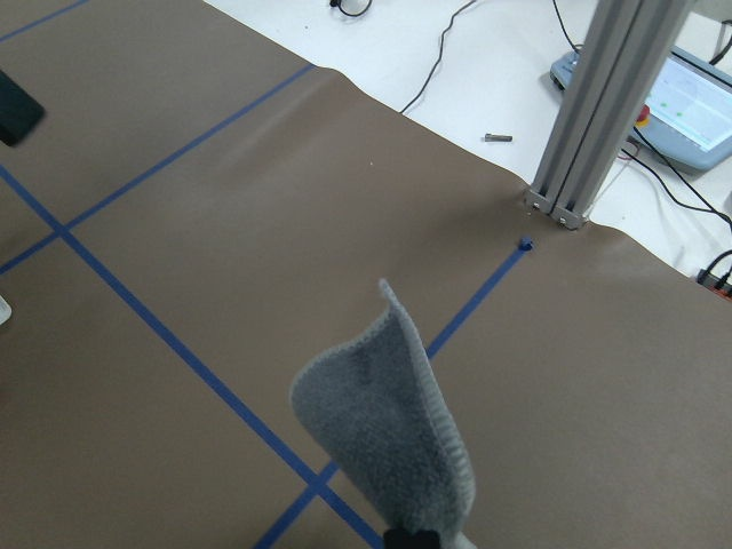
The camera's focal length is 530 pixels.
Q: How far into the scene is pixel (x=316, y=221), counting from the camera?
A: 59.5 cm
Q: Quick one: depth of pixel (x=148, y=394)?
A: 48.2 cm
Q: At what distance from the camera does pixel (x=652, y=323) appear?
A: 51.9 cm
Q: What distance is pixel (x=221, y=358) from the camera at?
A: 50.1 cm
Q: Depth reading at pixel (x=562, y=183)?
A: 55.0 cm
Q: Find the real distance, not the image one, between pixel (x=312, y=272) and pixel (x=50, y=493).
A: 29.9 cm
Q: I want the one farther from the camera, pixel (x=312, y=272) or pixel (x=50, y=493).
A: Pixel (x=312, y=272)
